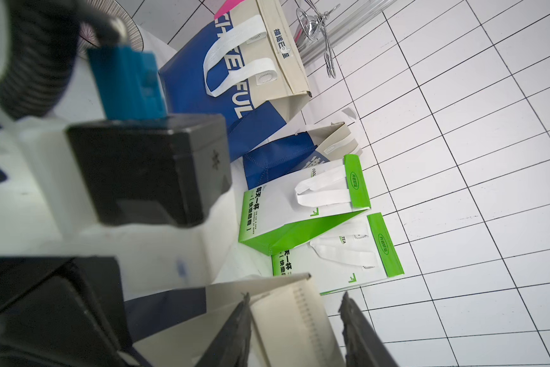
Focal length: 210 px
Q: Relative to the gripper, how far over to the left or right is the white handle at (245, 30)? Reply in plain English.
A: The left/right gap between the gripper fingers and the white handle at (245, 30) measures 8.2 cm left.
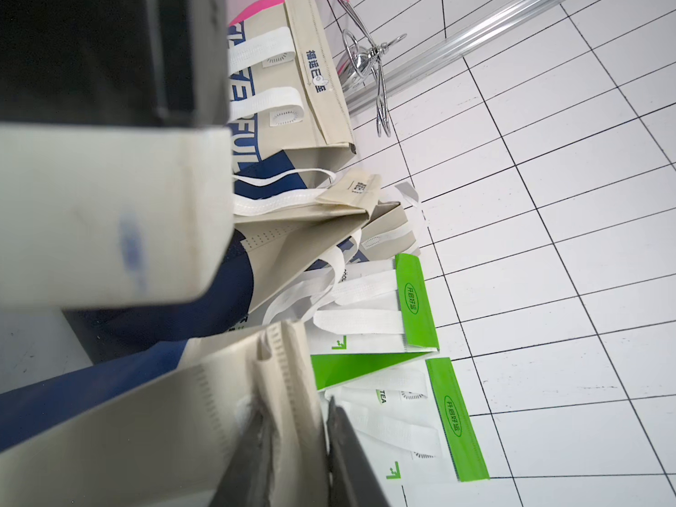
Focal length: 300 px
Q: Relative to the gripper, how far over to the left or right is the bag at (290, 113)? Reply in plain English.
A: The left/right gap between the gripper fingers and the bag at (290, 113) measures 1.0 cm left.
